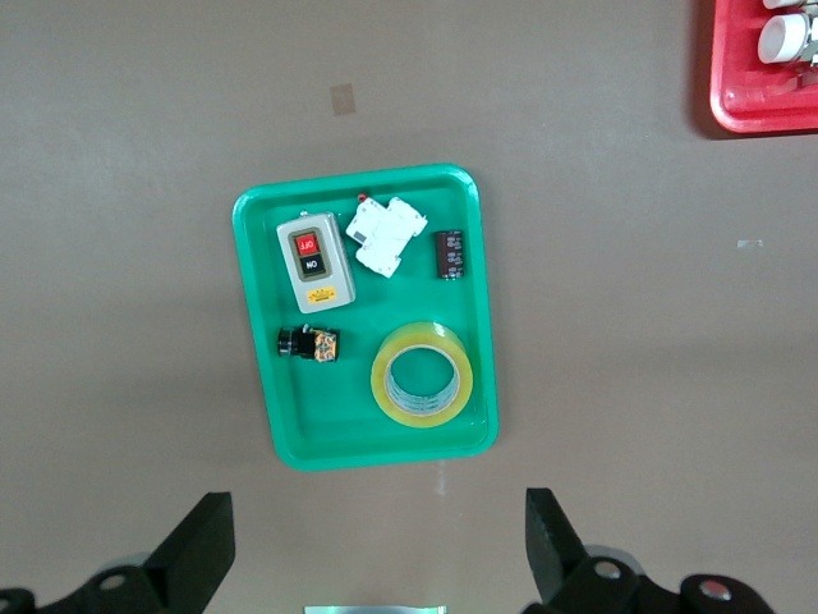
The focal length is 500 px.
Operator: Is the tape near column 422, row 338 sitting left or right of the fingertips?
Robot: Right, no doubt.
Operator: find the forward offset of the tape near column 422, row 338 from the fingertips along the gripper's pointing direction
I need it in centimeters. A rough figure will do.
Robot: About 37 cm.
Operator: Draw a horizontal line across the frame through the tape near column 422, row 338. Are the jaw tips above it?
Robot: No.
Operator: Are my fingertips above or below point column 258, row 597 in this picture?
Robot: In the picture, the fingertips are above point column 258, row 597.
